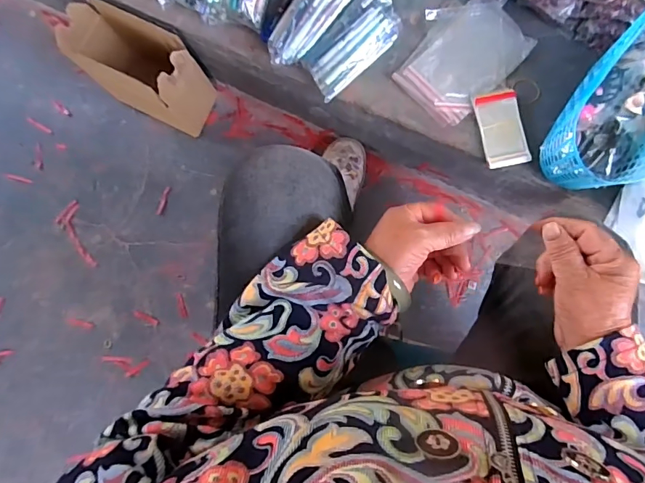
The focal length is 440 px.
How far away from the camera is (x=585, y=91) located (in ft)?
1.965

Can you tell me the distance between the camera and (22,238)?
940mm

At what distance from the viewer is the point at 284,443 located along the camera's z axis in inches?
9.38

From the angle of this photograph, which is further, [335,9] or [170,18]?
[170,18]

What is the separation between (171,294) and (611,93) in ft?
2.738

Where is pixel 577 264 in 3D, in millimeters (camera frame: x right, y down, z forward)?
(203, 18, 332)

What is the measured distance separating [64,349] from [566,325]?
36.83 inches

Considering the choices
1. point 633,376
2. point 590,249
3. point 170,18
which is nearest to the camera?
point 633,376

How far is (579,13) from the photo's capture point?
660 millimetres

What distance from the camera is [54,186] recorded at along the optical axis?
94.4 centimetres

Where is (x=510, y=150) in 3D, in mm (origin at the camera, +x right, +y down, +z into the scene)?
(294, -142, 668)

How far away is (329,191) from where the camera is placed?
41.5 cm

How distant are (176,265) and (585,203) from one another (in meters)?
0.760

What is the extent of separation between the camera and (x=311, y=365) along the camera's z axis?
335 mm

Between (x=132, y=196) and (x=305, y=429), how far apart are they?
80.1cm

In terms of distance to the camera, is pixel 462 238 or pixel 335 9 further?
pixel 335 9

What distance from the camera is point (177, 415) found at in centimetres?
30.3

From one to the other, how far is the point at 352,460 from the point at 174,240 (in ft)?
2.523

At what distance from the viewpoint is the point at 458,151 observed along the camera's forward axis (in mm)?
698

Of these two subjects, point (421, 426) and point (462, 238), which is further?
point (462, 238)

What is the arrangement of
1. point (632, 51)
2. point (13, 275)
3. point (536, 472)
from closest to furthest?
1. point (536, 472)
2. point (632, 51)
3. point (13, 275)

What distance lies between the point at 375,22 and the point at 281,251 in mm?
464

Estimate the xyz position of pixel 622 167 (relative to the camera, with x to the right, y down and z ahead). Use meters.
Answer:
(0.416, -0.103, 0.579)
